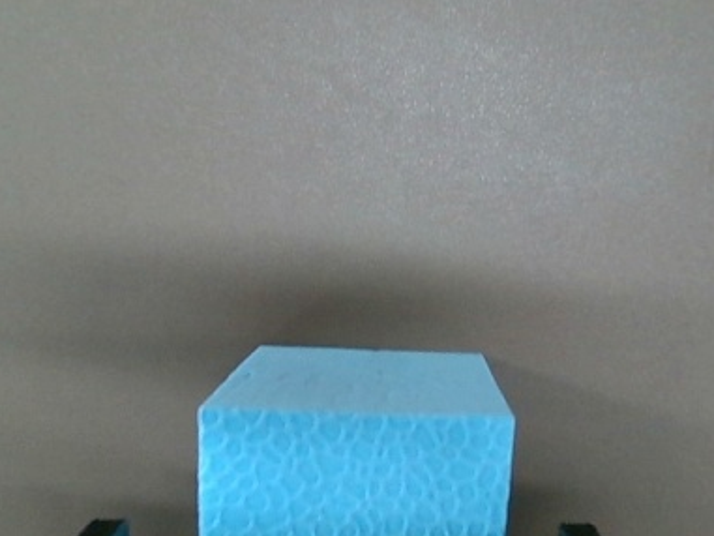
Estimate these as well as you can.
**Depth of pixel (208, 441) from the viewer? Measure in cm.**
About 14 cm.

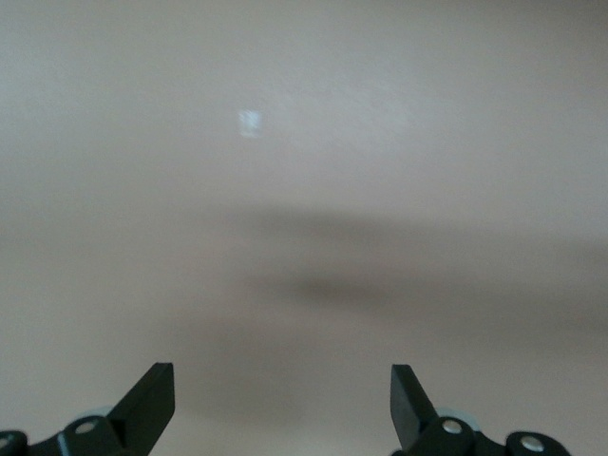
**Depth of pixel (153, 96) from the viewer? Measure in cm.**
About 45 cm.

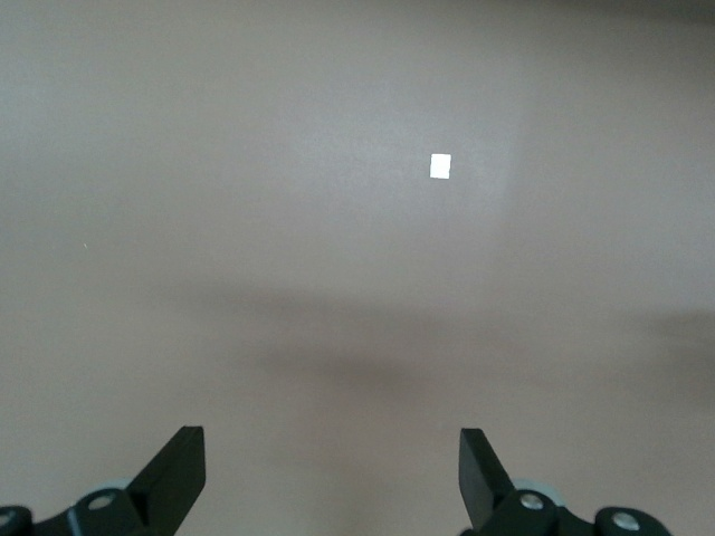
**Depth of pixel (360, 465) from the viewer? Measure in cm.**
About 60 cm.

